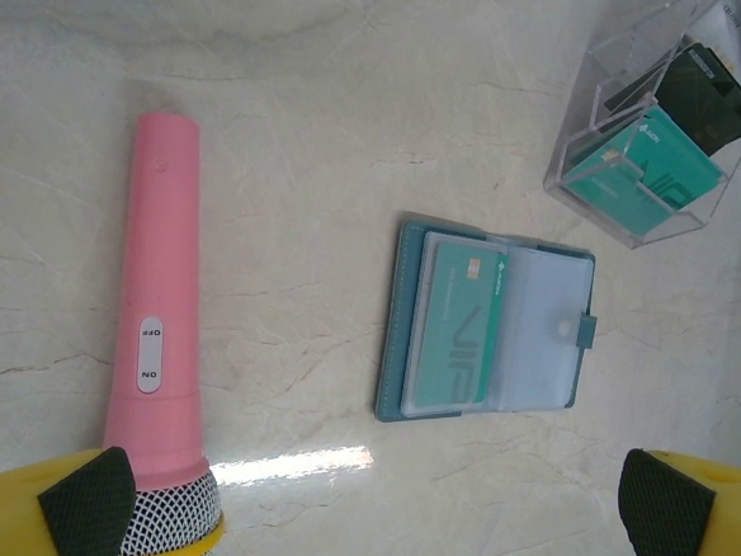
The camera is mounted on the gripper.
Would the box @ (580,136) get closer to the centre if the camera's view shifted right?
Yes.
The box @ (580,136) lands on which side, right or left, if the image is flipped side-to-side?
Left.
